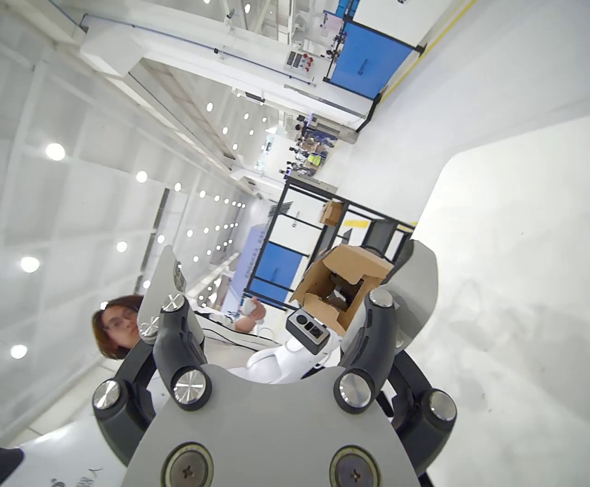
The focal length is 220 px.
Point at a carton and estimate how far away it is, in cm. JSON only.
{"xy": [333, 208], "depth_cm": 145.8}
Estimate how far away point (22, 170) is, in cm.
249.0
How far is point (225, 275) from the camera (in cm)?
599.0
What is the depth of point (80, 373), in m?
3.91
